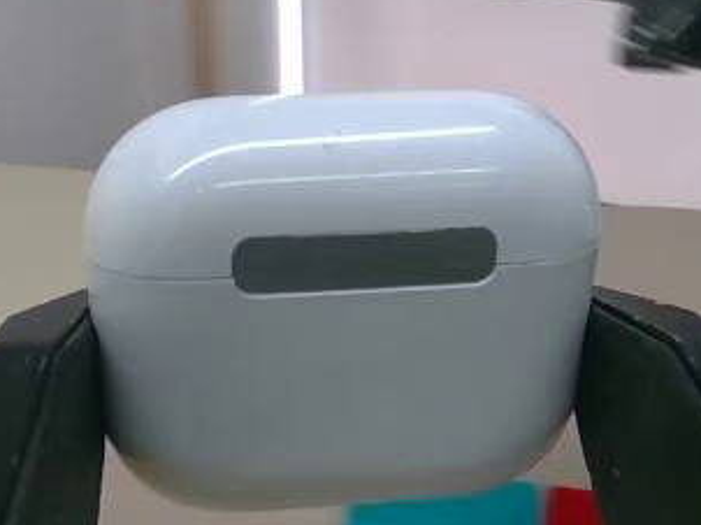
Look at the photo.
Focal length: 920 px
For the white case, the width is 4.8 cm.
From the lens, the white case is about 8.6 cm away.
